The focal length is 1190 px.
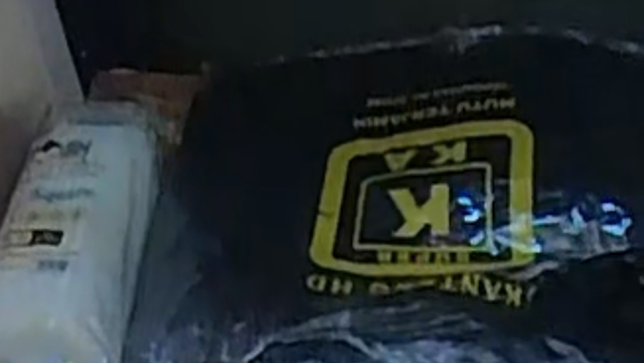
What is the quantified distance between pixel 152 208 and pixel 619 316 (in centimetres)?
31.8

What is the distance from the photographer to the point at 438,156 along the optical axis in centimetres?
84.1

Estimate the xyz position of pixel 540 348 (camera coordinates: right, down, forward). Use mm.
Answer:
(132, 100, 706)

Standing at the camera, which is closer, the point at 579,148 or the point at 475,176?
the point at 475,176

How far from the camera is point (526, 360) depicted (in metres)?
0.707

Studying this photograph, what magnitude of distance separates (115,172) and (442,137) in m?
0.229

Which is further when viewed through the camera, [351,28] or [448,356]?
[351,28]

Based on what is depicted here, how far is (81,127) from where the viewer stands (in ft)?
2.736

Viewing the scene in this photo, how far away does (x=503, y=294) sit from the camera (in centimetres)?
74.7

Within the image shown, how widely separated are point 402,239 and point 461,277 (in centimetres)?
6.2

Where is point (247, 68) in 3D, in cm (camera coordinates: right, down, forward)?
(-6.2, -9.5, 100.6)

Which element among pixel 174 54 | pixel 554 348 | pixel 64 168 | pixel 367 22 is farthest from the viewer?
pixel 174 54

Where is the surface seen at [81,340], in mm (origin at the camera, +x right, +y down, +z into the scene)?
(-142, 94, 712)

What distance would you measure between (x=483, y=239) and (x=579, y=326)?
0.098 meters

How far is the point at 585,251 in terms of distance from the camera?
2.526 feet

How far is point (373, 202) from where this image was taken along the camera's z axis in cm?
82.4

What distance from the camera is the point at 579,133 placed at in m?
0.917

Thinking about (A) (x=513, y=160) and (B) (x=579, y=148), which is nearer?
(A) (x=513, y=160)

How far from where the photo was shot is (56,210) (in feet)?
2.531

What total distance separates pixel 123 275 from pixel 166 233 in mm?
68

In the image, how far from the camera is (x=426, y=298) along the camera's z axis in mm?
734

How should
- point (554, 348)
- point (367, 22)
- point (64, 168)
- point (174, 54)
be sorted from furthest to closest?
point (174, 54)
point (367, 22)
point (64, 168)
point (554, 348)

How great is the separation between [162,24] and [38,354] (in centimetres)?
32.6
